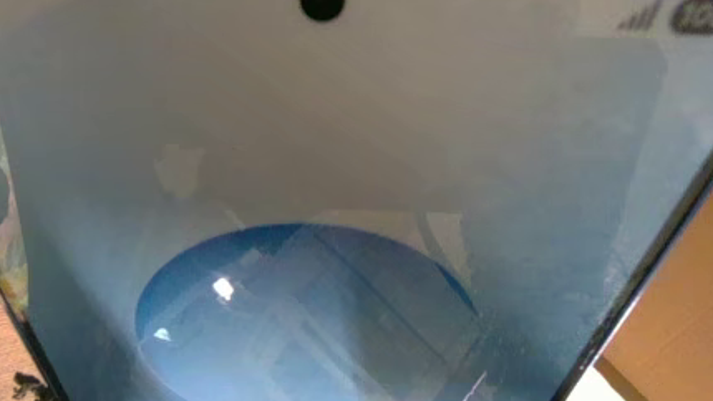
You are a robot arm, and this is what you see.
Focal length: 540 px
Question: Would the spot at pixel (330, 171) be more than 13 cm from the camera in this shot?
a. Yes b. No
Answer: b

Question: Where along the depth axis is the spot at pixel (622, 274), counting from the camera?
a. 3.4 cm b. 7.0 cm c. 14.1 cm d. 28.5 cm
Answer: b

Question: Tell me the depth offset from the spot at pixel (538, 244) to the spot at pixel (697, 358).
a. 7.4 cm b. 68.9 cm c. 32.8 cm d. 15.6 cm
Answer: b

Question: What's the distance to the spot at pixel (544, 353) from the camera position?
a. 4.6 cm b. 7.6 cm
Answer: b

